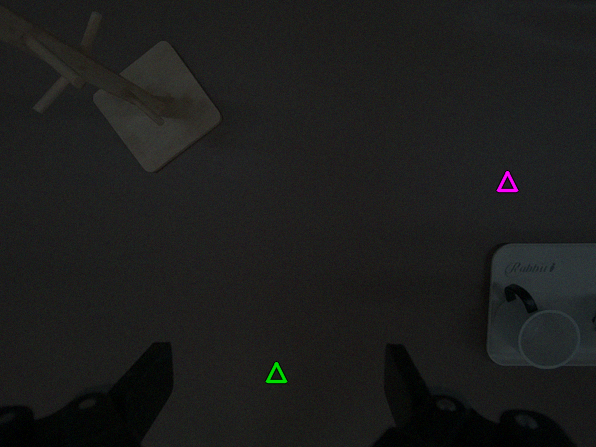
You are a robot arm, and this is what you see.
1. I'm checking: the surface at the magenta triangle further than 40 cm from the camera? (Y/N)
Y.
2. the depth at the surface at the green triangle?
65.7 cm.
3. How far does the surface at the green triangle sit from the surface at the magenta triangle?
52.9 cm.
